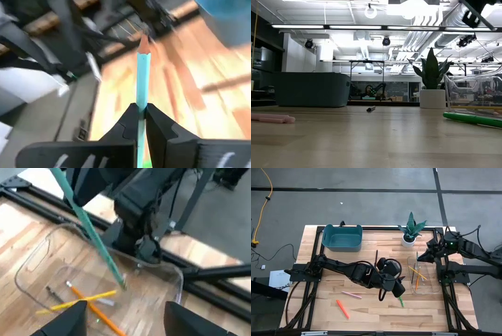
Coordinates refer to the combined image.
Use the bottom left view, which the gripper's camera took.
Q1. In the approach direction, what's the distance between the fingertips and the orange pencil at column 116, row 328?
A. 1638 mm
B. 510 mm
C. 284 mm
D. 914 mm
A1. C. 284 mm

